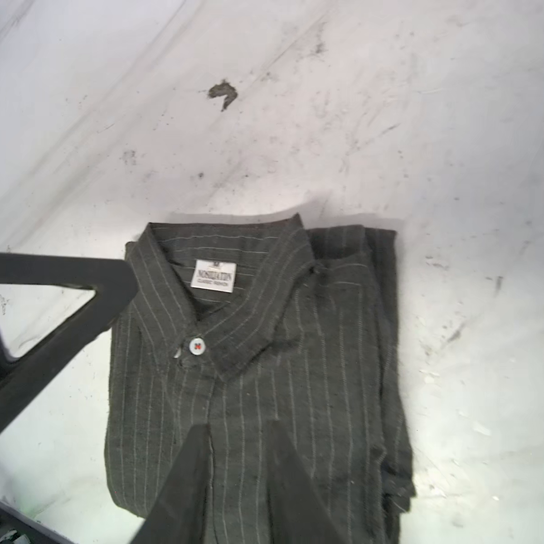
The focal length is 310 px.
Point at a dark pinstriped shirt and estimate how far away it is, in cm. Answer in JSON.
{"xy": [297, 361], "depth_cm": 20.3}
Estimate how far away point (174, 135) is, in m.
0.306
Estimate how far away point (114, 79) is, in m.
0.349
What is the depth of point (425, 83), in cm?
21.0
